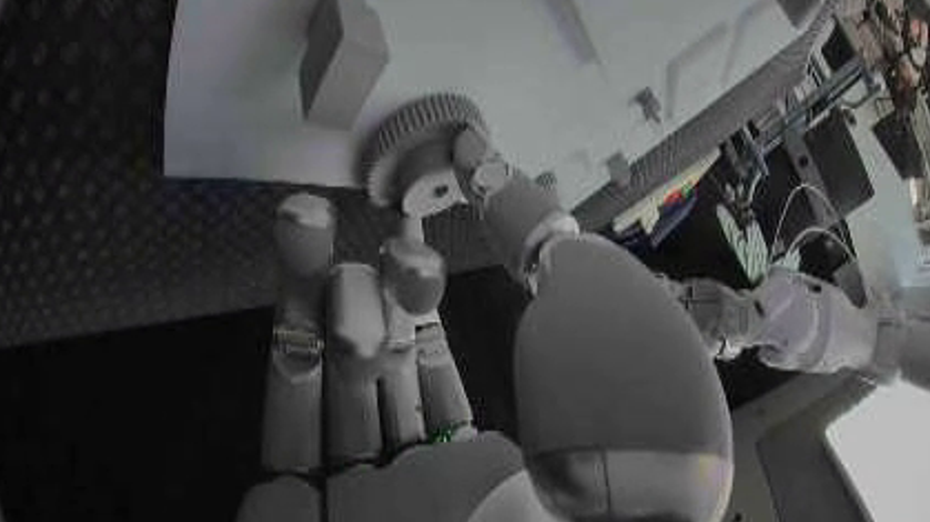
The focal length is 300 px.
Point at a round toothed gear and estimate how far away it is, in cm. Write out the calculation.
Pixel: (425, 125)
Edges: (365, 183), (470, 100)
Apparent size = √((470 - 365)² + (183 - 100)²) = 134 px
Actual size ≈ 5.0 cm
Distance = focal length · actual size / apparent size = 300 · 5.0 / 134 = 11.2 cm
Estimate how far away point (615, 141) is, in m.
0.24
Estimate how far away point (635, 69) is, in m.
0.15
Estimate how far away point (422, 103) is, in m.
0.11
